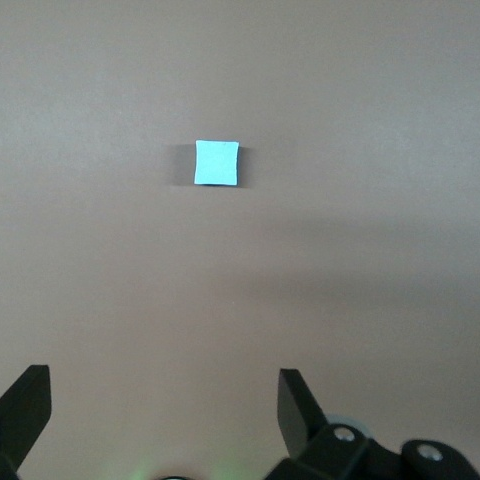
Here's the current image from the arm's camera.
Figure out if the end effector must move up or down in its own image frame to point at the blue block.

To line up on the blue block, the camera view shows the gripper should go up.

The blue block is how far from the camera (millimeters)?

In camera coordinates, the blue block has a depth of 539 millimeters.

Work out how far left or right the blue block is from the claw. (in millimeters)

Compared with the fingertips, the blue block sits off to the side by 48 millimeters to the right.

